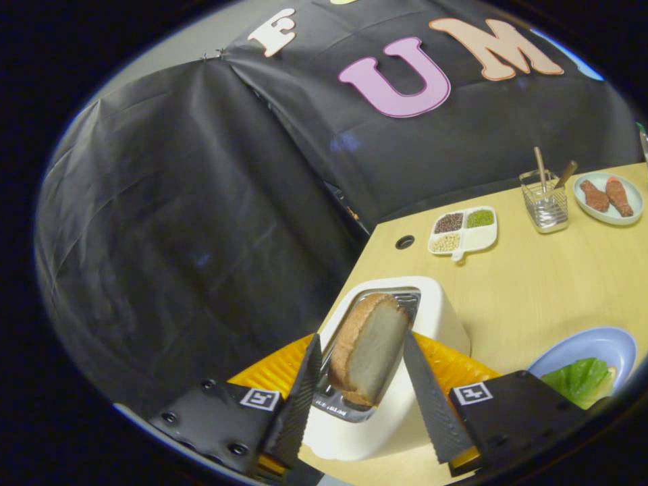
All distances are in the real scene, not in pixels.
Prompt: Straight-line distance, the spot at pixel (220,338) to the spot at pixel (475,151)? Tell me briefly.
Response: Estimated: 0.974 m.

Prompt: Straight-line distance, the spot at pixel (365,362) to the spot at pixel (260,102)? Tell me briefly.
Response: Estimated: 0.948 m.

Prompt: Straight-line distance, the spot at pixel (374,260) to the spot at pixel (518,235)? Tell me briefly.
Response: Estimated: 0.379 m.

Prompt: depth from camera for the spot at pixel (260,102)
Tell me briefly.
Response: Its depth is about 0.672 m.

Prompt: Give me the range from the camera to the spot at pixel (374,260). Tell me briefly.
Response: Roughly 0.594 m.

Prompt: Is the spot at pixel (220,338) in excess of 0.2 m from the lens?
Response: yep

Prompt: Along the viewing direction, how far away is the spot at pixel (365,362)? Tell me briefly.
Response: About 0.113 m.

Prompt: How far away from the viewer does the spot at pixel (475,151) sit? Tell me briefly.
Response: Its depth is about 0.518 m.

